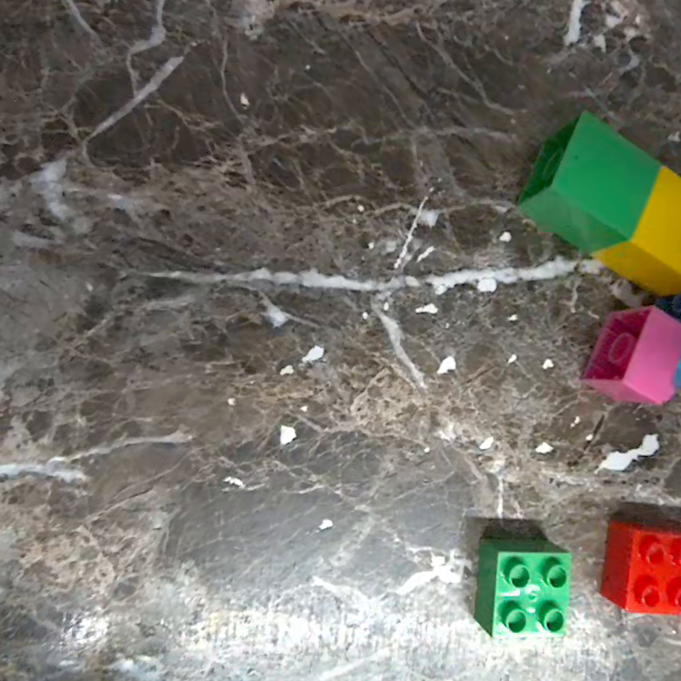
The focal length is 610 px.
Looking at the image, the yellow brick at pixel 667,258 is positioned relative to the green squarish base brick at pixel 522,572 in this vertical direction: up.
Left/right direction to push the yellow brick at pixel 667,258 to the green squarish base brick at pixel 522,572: left.
